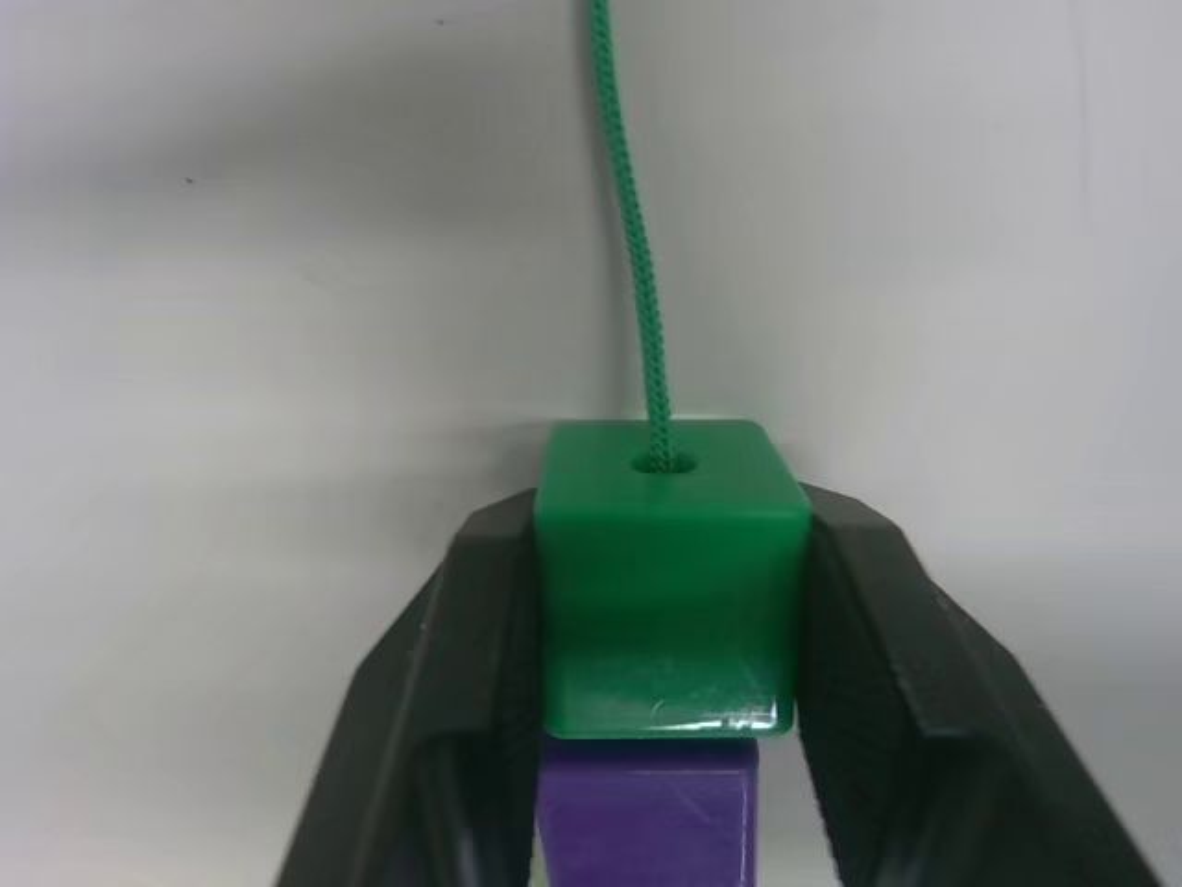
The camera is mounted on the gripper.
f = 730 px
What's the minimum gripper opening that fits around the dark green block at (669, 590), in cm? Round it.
3 centimeters
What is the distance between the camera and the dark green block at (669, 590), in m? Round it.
0.08 meters
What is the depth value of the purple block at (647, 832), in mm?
90 millimeters
